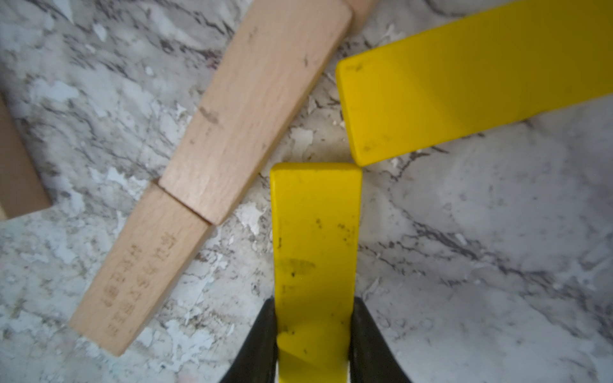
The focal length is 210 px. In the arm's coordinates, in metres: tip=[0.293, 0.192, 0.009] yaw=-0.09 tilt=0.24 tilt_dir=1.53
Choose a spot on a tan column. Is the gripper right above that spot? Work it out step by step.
Tan column: pixel (255, 109)
Going straight down, the gripper lands at: (309, 312)
Error right in the image: about -0.017 m
Error up in the image: about 0.079 m
Image right, in the arm's axes = (cos(yaw), sin(yaw)) = (cos(-0.09), sin(-0.09)) = (0.996, -0.090)
Image up, in the arm's axes = (-sin(yaw), cos(yaw)) = (0.090, 0.996)
Move = error right * image right + error up * image up = -0.017 * (0.996, -0.090) + 0.079 * (0.090, 0.996) = (-0.010, 0.080) m
New position = tip + move = (0.293, 0.192) + (-0.010, 0.080) = (0.283, 0.272) m
Length of the move = sqrt((-0.010)^2 + 0.080^2) = 0.081 m
Lined up (within 0.02 m)? 0.081 >= 0.02, so no
